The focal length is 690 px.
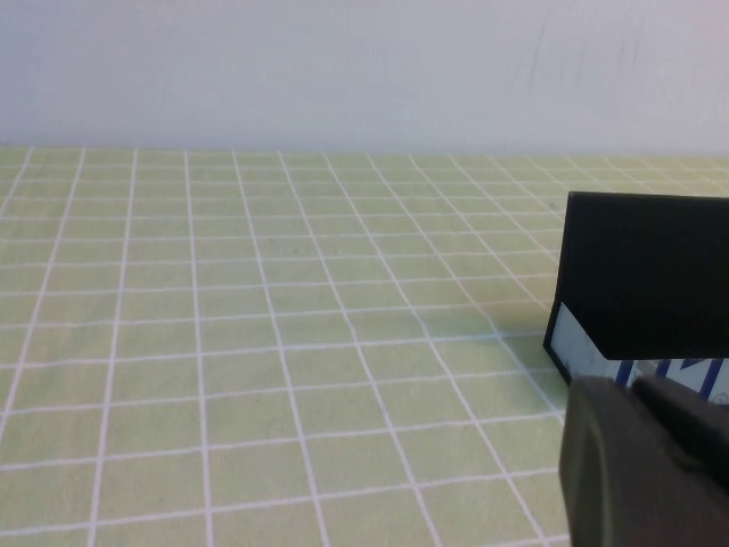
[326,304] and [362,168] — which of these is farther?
[362,168]

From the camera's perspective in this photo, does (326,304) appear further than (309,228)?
No

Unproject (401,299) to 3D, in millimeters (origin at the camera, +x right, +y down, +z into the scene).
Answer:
(30, 12, 493)

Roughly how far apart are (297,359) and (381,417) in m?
0.068

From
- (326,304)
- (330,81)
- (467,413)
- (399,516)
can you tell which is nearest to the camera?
(399,516)

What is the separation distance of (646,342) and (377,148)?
0.406 metres

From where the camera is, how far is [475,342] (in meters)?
0.451

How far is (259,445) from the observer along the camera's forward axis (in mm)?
349

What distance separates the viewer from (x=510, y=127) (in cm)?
78.5

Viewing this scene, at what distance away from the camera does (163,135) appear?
0.707 m

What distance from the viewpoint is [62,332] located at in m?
0.415

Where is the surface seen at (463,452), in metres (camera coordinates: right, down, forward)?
(0.053, 0.089, 0.358)

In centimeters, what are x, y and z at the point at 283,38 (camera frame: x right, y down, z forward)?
(-7.6, -24.0, 68.0)

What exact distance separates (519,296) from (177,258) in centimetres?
25.5

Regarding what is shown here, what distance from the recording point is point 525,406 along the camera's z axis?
397mm

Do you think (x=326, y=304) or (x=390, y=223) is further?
(x=390, y=223)

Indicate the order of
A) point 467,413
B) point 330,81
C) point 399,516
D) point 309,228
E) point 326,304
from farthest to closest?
point 330,81 → point 309,228 → point 326,304 → point 467,413 → point 399,516

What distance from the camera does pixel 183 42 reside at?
2.176ft

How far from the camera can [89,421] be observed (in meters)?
0.351

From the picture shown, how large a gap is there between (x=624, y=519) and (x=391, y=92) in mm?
699

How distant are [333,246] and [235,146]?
0.772 ft

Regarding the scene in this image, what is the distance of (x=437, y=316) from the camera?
1.565 feet

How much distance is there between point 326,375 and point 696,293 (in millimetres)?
242
